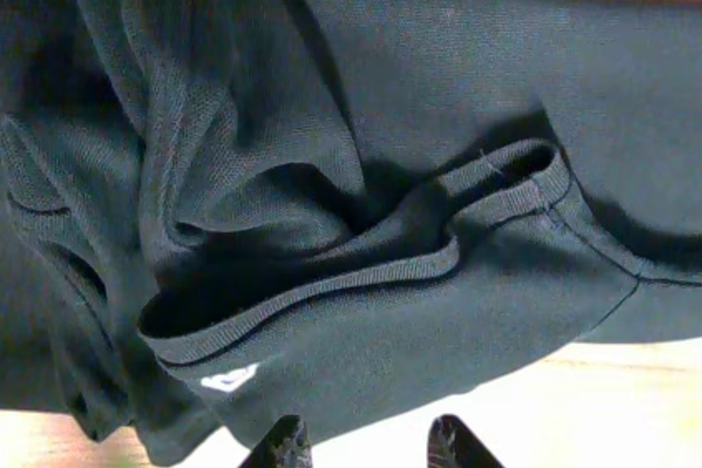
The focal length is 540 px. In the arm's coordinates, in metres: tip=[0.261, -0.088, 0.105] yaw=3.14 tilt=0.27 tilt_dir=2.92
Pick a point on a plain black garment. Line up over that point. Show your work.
Plain black garment: at (357, 183)
Going straight down, the gripper lands at: (299, 235)
Gap right in the picture ≈ 0.020 m
Gap up in the picture ≈ 0.012 m
Picture right, in the arm's axes = (cos(yaw), sin(yaw)) = (cos(3.14), sin(3.14)) = (-1.000, 0.002)
Picture up, in the arm's axes = (-sin(yaw), cos(yaw)) = (-0.002, -1.000)
Move = gap right × picture right + gap up × picture up = 0.020 × (-1.000, 0.002) + 0.012 × (-0.002, -1.000) = (-0.020, -0.012) m
New position = tip + move = (0.261, -0.088) + (-0.020, -0.012) = (0.241, -0.100) m
Length of the move = √((-0.020)² + (-0.012)²) = 0.023 m
Lined up already (within 0.02 m)? 0.023 ≥ 0.02, so no
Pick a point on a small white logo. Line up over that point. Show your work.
Small white logo: at (224, 382)
Going straight down, the gripper lands at: (299, 235)
Gap right in the picture ≈ -0.028 m
Gap up in the picture ≈ -0.047 m
Picture right, in the arm's axes = (cos(yaw), sin(yaw)) = (cos(3.14), sin(3.14)) = (-1.000, 0.002)
Picture up, in the arm's axes = (-sin(yaw), cos(yaw)) = (-0.002, -1.000)
Move = gap right × picture right + gap up × picture up = -0.028 × (-1.000, 0.002) + (-0.047) × (-0.002, -1.000) = (0.028, 0.047) m
New position = tip + move = (0.261, -0.088) + (0.028, 0.047) = (0.289, -0.041) m
Length of the move = √(0.028² + 0.047²) = 0.055 m
Lined up already (within 0.02 m)? 0.055 ≥ 0.02, so no
